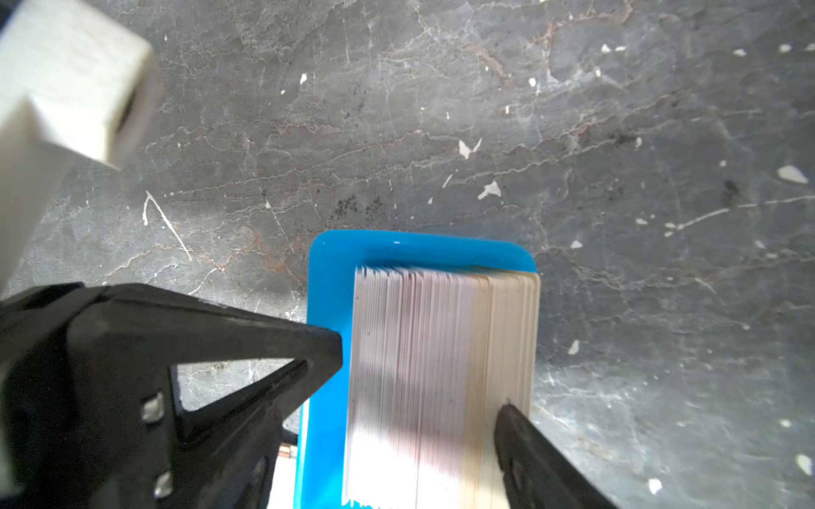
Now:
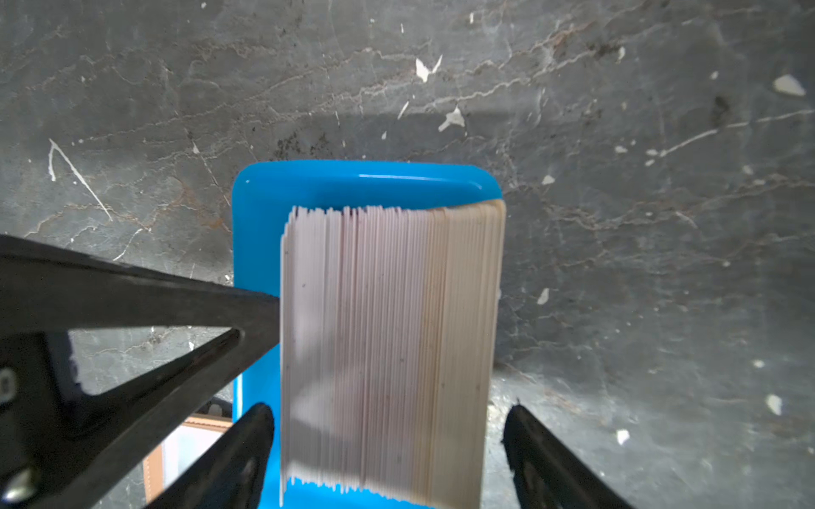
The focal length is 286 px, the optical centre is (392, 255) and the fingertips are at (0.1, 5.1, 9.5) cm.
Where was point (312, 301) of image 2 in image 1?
[375, 347]
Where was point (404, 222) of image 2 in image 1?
[455, 287]
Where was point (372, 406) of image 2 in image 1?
[424, 440]
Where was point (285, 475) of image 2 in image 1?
[345, 498]
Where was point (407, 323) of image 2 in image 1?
[456, 370]
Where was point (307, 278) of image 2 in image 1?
[371, 327]
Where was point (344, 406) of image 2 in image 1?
[401, 439]
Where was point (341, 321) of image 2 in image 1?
[400, 365]
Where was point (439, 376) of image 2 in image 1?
[484, 416]
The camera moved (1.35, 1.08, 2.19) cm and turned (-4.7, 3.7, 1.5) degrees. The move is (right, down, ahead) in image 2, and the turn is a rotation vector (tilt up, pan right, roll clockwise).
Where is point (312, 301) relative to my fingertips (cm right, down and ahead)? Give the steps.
Match in image 1: (375, 347)
Lens distortion: small
Without the rotation = (375, 347) rotated by (4.7, -3.7, -1.5) degrees = (359, 323)
Parallax in x = 359 - 312 = 47 px
Pixels from centre = 359 - 392 = -33 px
Depth = (focal length * move right - pixels from centre * move ahead) / parallax = (286 * 1.35 - (-33) * 2.19) / 47 = (386.1 - (-72.27)) / 47 = 458.37 / 47 = 9.8 cm
Right of the camera = (x - centre x) * depth / focal length = (312 - 392) * 9.8 / 286 = -2.7 cm
Down from the camera = (y - centre y) * depth / focal length = (301 - 255) * 9.8 / 286 = 1.6 cm
From the fingertips = (right, down, depth) - fingertips = (-2.7, 1.6, 9.8) - (0.1, 5.1, 9.5) = (-2.8, -3.5, 0.3) cm
Is that point where the fingertips would close? no
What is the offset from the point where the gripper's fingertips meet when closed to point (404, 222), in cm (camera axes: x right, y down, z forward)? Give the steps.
Match in image 1: (455, 287)
Lens distortion: small, but non-square pixels can throw off triangulation
Depth: about 8.1 cm
Right of the camera = (x - centre x) * depth / focal length = (404 - 392) * 8.1 / 286 = 0.3 cm
Down from the camera = (y - centre y) * depth / focal length = (222 - 255) * 8.1 / 286 = -0.9 cm
From the fingertips = (right, down, depth) - fingertips = (0.3, -0.9, 8.1) - (0.1, 5.1, 9.5) = (0.2, -6.0, -1.4) cm
Is that point where the fingertips would close? no
